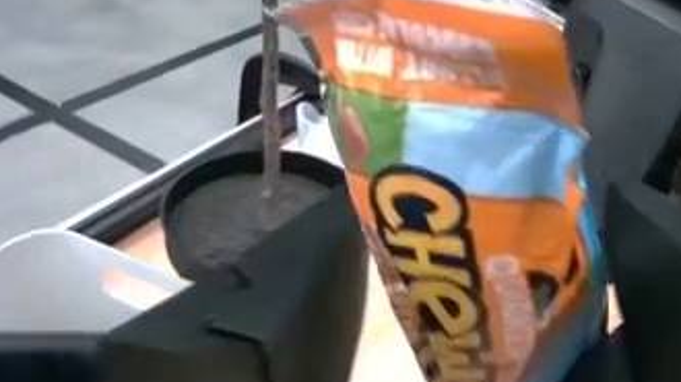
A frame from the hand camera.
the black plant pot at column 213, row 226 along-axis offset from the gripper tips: 24.4 cm
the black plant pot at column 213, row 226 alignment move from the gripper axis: left 13.9 cm, then down 14.8 cm
